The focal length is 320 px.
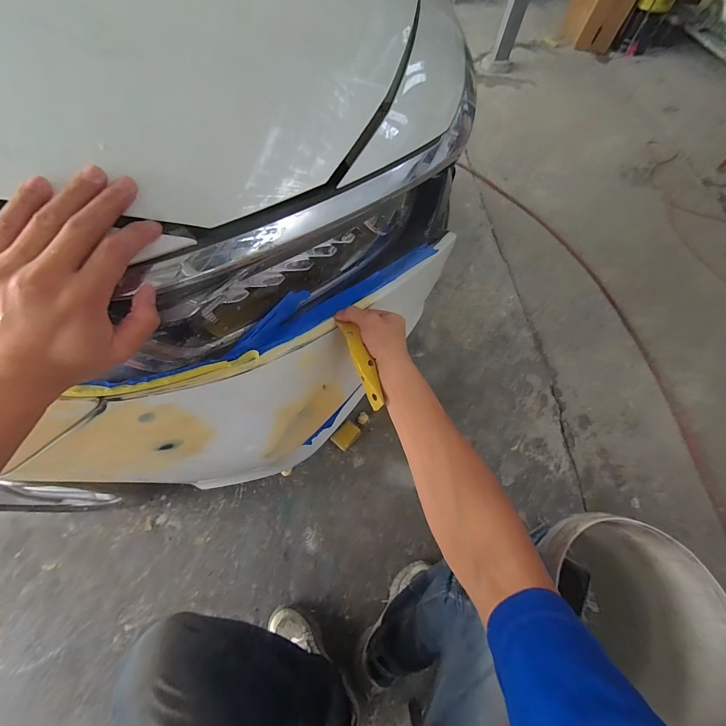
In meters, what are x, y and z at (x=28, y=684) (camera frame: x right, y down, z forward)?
(-0.697, 0.671, 0.666)

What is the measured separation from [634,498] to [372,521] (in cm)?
77.2

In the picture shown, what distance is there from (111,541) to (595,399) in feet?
4.784

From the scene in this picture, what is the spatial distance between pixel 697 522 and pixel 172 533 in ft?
4.774

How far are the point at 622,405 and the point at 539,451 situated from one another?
0.372m

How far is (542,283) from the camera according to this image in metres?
1.281

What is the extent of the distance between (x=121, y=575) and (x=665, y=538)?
1145 mm

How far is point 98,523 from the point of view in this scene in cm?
80.5

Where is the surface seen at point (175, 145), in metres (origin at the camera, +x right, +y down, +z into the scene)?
(-0.523, -0.605, 0.892)

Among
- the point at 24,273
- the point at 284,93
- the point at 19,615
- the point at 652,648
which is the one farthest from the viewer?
the point at 284,93

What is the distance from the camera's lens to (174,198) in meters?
0.859

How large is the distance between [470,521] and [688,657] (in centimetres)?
62.9

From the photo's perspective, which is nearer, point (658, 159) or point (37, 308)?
point (37, 308)

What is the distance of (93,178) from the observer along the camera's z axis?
0.227 meters

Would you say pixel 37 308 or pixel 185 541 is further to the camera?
pixel 185 541

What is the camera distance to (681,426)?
3.490 ft

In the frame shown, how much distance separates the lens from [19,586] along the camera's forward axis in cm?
74.4

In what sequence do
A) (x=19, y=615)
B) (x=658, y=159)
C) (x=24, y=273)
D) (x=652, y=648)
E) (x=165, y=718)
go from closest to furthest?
(x=24, y=273) < (x=165, y=718) < (x=652, y=648) < (x=19, y=615) < (x=658, y=159)

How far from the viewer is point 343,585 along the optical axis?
78.7 cm

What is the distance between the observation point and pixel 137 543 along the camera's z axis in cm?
79.5

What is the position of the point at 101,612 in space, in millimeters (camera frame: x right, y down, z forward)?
(-595, 568, 727)

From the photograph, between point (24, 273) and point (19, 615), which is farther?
point (19, 615)

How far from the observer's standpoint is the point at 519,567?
269 millimetres
